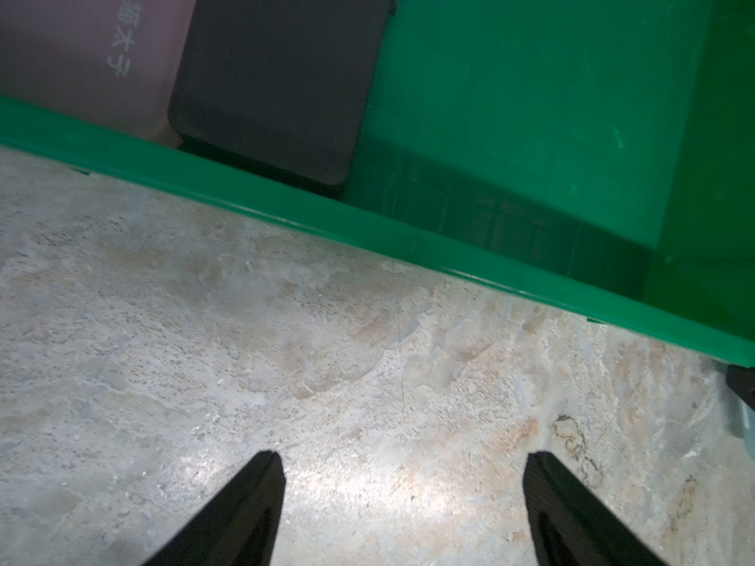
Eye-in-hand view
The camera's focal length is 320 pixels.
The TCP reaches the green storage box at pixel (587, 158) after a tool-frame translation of 10.7 centimeters to the right, 6.6 centimeters up and 13.6 centimeters forward.
